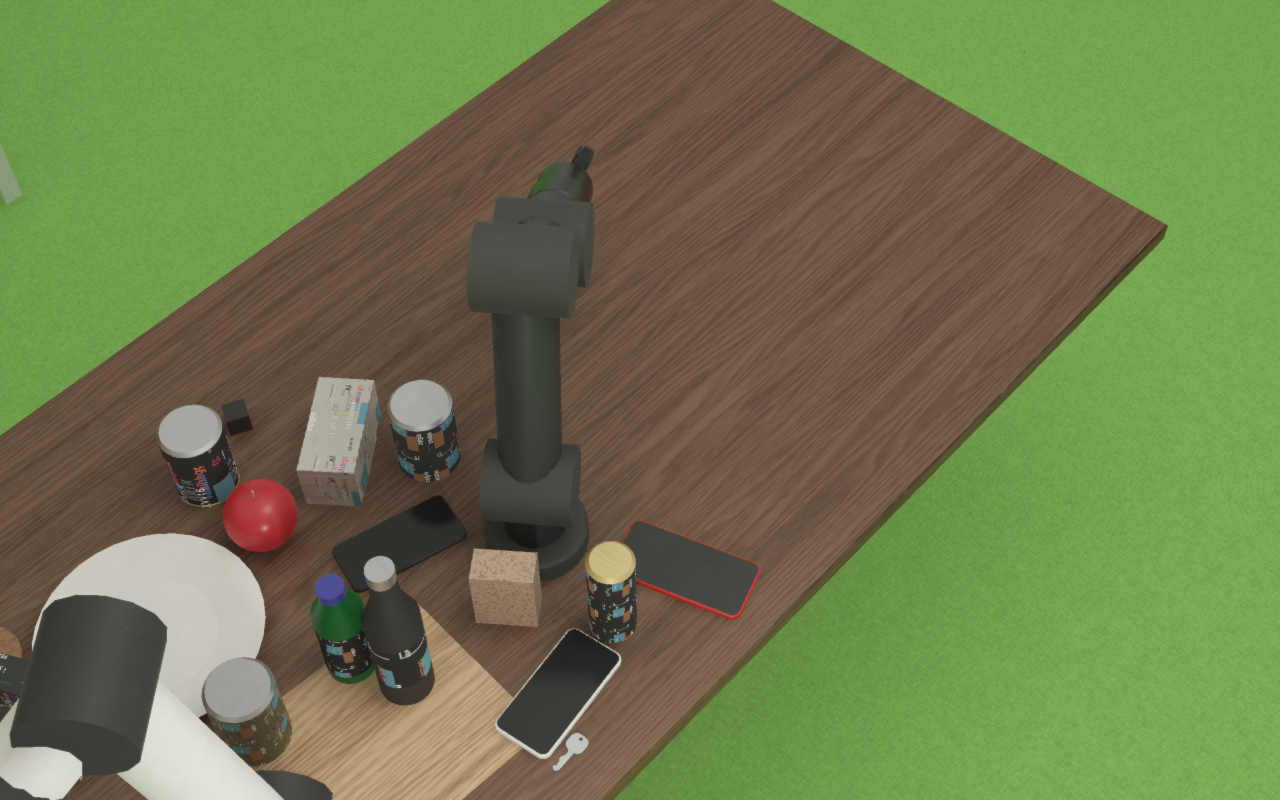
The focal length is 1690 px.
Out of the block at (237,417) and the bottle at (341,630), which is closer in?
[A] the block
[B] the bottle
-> B
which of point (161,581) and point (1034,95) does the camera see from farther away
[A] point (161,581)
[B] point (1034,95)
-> B
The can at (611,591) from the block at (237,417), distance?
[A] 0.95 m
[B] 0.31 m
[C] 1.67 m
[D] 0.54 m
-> D
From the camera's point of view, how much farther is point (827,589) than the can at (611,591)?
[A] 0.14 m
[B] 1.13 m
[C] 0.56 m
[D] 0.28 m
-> B
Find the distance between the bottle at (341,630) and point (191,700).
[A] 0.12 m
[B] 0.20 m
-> B
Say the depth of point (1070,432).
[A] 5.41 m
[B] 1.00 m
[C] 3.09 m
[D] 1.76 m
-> C
